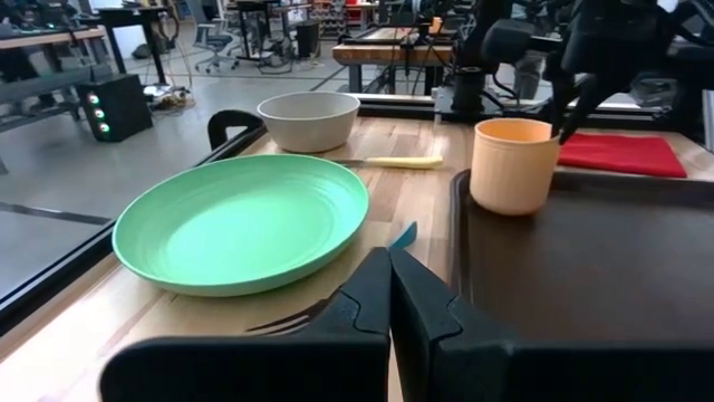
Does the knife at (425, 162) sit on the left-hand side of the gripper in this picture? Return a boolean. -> False
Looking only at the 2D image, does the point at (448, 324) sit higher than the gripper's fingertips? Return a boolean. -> False
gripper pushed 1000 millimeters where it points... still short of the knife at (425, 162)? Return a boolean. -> False
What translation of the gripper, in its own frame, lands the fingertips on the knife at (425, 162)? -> 84 millimeters right, then 67 millimeters down, then 414 millimeters forward
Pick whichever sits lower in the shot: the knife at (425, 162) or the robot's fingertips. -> The robot's fingertips
